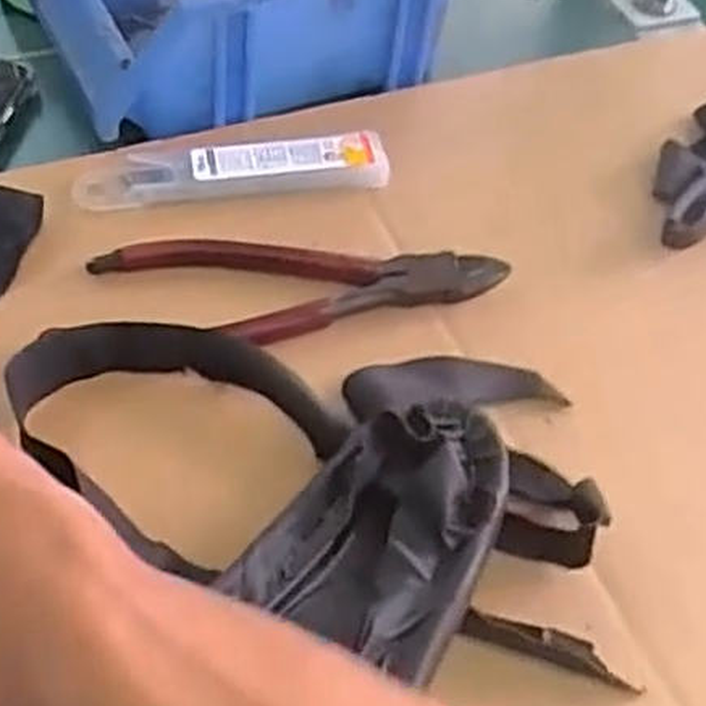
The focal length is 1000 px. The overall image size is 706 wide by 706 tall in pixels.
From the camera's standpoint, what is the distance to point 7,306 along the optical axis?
35.5cm

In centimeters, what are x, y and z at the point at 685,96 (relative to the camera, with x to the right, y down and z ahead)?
(14.9, -11.8, 46.7)

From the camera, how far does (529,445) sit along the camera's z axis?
34.4 centimetres

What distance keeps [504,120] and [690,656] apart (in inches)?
9.26

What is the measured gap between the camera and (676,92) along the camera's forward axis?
470 millimetres

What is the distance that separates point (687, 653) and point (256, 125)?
259mm

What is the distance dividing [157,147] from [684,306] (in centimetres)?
21.7

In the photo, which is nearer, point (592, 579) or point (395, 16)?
point (592, 579)

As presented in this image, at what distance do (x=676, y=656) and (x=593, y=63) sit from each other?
11.35 inches

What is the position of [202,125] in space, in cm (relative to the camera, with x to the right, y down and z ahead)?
(-6.5, -9.9, 42.3)

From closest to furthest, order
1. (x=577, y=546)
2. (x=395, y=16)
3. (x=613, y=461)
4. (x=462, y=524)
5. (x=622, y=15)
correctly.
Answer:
(x=462, y=524), (x=577, y=546), (x=613, y=461), (x=395, y=16), (x=622, y=15)

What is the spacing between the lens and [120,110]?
0.404 m

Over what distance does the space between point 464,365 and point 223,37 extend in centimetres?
16.5

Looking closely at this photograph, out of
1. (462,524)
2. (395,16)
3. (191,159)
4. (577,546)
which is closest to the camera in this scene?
(462,524)

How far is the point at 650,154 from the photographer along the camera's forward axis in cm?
44.2

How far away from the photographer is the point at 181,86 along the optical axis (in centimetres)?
40.3

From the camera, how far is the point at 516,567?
0.316m

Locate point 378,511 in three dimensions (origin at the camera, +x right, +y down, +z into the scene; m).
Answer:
(0.006, 0.042, 0.278)

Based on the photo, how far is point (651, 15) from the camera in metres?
0.547

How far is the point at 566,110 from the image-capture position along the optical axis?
1.487 feet

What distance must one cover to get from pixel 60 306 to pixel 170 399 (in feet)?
0.197

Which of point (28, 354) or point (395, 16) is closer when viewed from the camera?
point (28, 354)
